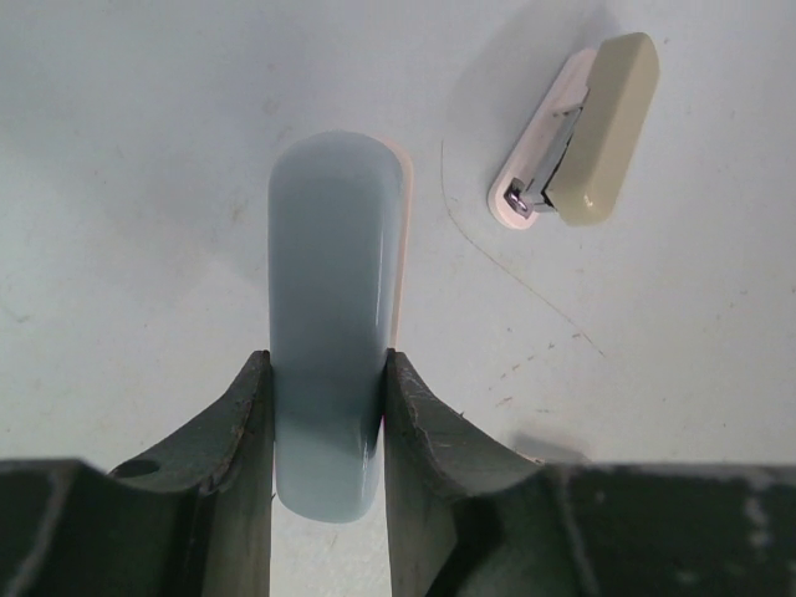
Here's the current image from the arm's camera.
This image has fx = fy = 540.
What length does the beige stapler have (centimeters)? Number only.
9.4
